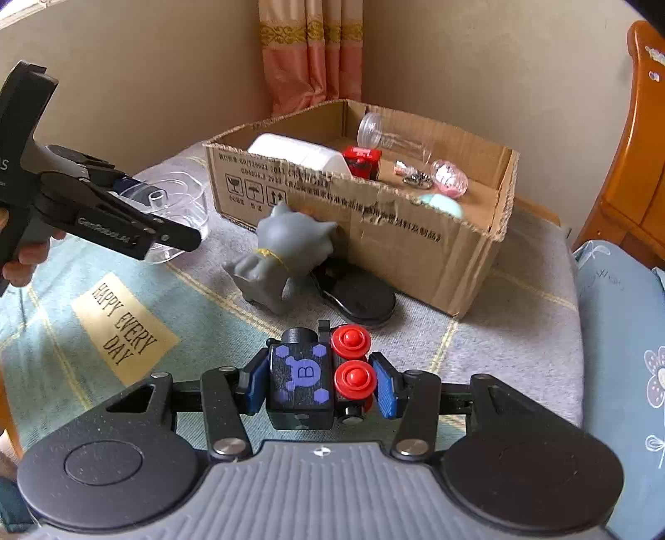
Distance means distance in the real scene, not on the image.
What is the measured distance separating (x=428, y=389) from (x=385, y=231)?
0.432ft

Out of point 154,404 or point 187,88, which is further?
point 187,88

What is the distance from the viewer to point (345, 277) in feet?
0.725

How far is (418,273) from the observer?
20.2 cm

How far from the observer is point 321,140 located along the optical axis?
1.277ft

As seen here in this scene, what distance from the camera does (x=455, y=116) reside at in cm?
73.6

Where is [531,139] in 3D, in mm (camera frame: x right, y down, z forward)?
(575, -399, 633)

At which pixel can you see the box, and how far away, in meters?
[374,233], 0.203 meters

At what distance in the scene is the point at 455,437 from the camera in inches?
5.99

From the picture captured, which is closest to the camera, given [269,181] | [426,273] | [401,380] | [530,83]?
[401,380]

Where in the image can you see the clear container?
(175, 208)

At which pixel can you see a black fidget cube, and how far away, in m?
(304, 378), 0.118 m

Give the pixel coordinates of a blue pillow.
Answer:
(624, 353)

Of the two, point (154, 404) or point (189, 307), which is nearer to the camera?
point (154, 404)

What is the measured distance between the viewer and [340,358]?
12.8 centimetres

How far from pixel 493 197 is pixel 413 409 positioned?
1.134 ft

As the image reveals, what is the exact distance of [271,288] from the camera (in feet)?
0.636

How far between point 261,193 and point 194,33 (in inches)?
22.52

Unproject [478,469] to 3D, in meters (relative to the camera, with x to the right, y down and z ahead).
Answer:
(0.030, 0.035, 0.046)

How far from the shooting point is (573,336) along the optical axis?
0.198 metres

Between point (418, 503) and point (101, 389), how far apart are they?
20.7 centimetres
